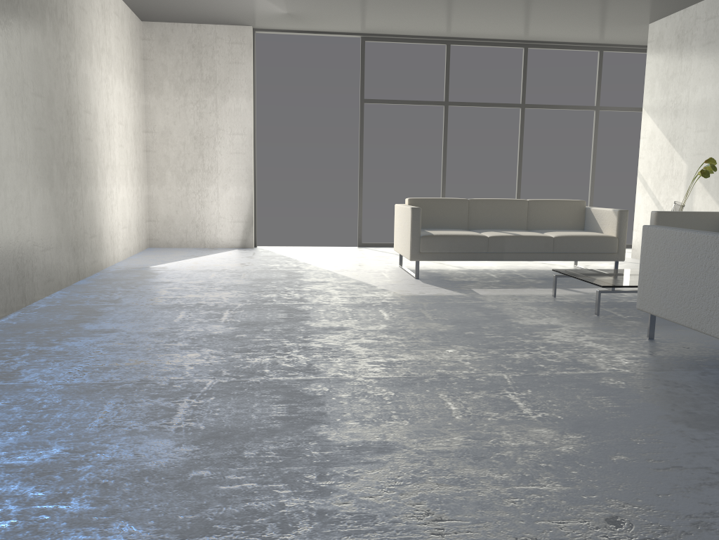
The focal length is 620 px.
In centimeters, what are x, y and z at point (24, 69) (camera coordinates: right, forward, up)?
(-204, 380, 122)

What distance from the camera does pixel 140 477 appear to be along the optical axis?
1656 mm

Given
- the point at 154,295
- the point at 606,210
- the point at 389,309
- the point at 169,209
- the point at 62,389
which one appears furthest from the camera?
the point at 169,209

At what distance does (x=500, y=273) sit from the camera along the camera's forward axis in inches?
220

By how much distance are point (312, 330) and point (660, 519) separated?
2.09 m

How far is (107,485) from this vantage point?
1612mm

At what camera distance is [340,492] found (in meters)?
1.59

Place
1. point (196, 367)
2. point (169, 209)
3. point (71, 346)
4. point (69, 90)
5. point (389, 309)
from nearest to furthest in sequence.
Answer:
point (196, 367), point (71, 346), point (389, 309), point (69, 90), point (169, 209)

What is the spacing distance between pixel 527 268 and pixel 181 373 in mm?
4153

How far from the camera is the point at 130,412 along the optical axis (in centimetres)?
212

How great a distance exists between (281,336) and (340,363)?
0.57m

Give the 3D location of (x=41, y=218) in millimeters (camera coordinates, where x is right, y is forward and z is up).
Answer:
(-2071, 4051, 336)

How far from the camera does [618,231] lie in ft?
17.4

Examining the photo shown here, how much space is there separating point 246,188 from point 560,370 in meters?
5.23

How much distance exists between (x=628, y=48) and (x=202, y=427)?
7557mm

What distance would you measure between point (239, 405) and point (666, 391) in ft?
5.35

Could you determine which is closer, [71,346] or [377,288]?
[71,346]

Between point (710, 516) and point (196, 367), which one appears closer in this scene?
point (710, 516)

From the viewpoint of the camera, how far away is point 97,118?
5248 mm

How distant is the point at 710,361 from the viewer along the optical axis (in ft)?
9.39

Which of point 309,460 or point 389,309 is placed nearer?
point 309,460

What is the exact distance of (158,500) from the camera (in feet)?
5.06

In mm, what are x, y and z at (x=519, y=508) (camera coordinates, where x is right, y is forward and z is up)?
(393, 1534, -585)
